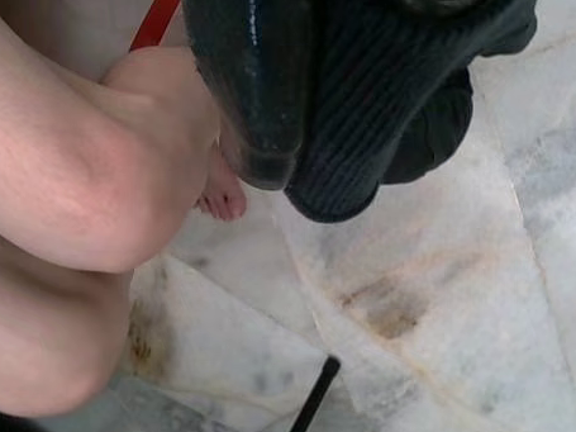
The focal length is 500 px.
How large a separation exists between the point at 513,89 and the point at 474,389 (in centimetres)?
43.1

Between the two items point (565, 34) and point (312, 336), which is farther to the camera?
point (312, 336)

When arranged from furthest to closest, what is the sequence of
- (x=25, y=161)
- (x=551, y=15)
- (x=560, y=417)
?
(x=560, y=417) > (x=551, y=15) > (x=25, y=161)

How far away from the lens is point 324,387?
2.483 feet

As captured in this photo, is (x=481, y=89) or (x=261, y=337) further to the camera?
(x=261, y=337)

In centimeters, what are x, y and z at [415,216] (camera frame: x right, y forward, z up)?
(17.6, 69.9, 0.0)

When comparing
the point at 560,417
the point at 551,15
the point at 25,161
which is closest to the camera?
the point at 25,161

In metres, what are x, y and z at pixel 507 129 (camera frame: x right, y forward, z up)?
(0.276, 0.640, 0.109)

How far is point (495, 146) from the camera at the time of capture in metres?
0.649

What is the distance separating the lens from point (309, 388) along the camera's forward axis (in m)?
0.821

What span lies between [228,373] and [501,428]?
0.434 m

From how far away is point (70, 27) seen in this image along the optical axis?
2.634ft

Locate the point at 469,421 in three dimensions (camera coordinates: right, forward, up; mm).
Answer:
(274, 766, -310)

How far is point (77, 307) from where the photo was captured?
326mm

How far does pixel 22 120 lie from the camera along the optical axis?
10.60 inches

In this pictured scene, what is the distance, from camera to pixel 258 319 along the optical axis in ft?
2.661

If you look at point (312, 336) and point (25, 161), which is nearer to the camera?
point (25, 161)

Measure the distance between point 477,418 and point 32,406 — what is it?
0.655 m

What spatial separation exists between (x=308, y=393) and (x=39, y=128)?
2.188ft

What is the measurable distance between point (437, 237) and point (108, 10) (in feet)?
1.969

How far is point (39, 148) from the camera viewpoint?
272mm

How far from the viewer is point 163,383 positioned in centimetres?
89.3

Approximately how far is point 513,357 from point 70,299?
624mm
